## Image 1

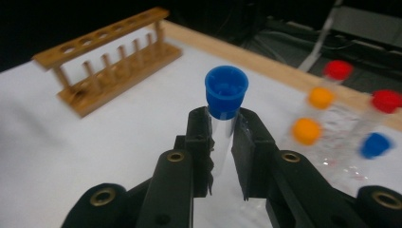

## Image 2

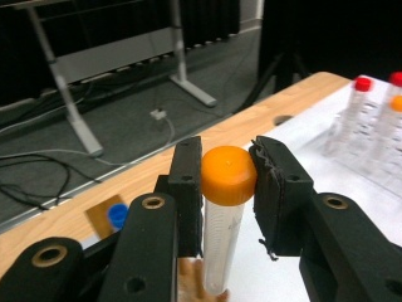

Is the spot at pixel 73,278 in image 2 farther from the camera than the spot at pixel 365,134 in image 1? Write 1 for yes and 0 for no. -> 0
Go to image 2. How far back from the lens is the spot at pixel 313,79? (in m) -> 0.649m.
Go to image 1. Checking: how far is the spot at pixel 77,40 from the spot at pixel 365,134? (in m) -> 0.395m.
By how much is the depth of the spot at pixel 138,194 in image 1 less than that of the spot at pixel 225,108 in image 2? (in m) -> 1.575m.
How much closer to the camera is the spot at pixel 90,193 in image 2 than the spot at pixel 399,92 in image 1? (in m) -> 0.888m.
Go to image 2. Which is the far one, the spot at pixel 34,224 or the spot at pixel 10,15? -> The spot at pixel 10,15.
